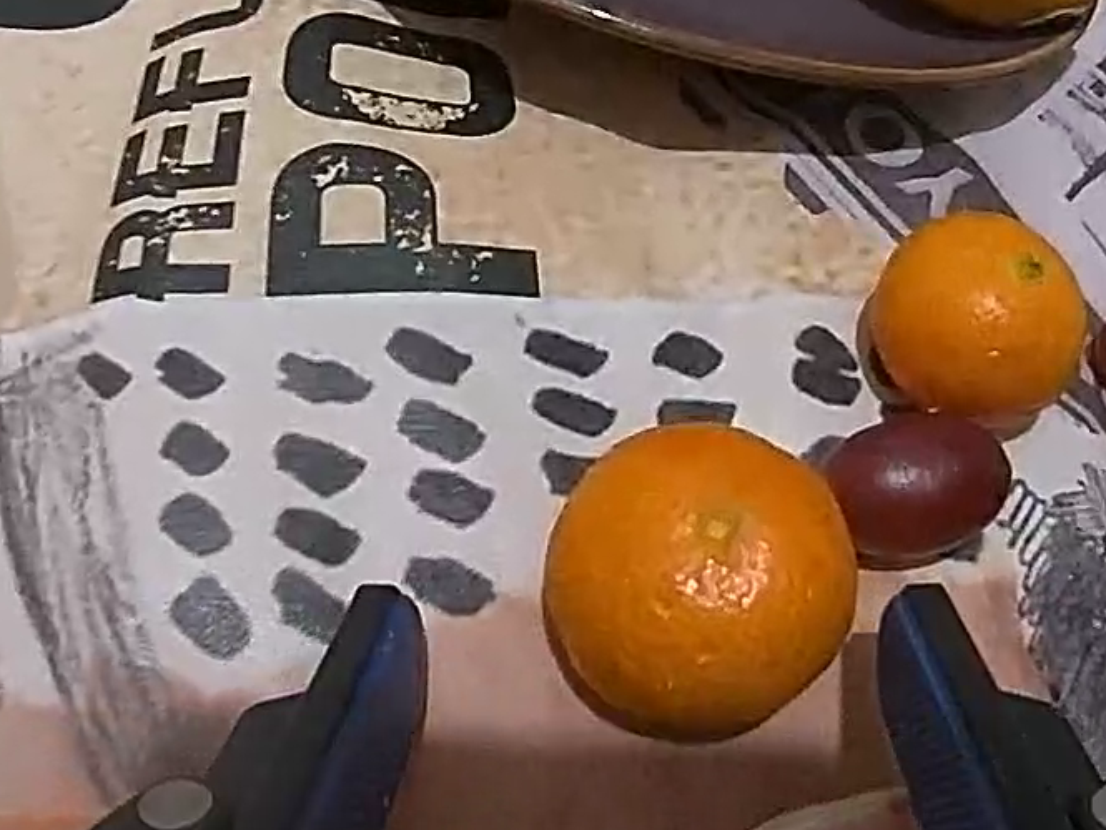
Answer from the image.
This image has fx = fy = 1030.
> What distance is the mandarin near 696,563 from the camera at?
10.9cm
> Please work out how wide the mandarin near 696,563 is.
3.7cm
